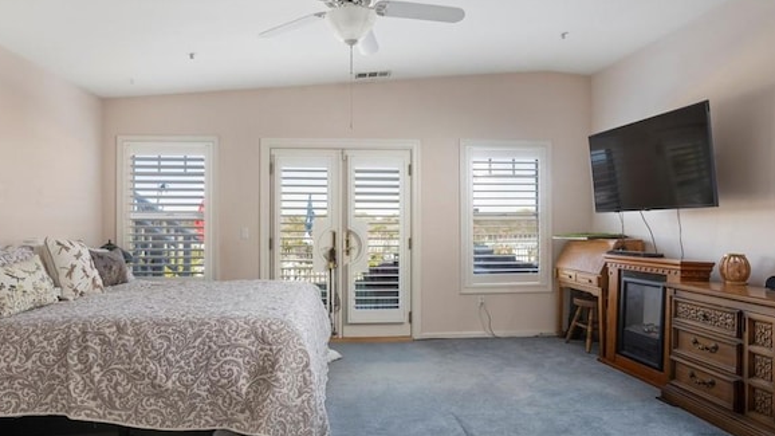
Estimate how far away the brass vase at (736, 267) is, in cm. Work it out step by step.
Opposite edges: (718, 269), (751, 269)
Actual size ~ 20.9 cm
Apparent size = 751 - 718 = 33 px
Focal length ~ 440 px
Depth = focal length * actual size / apparent size = 440 * 20.9 / 33 = 278.7 cm
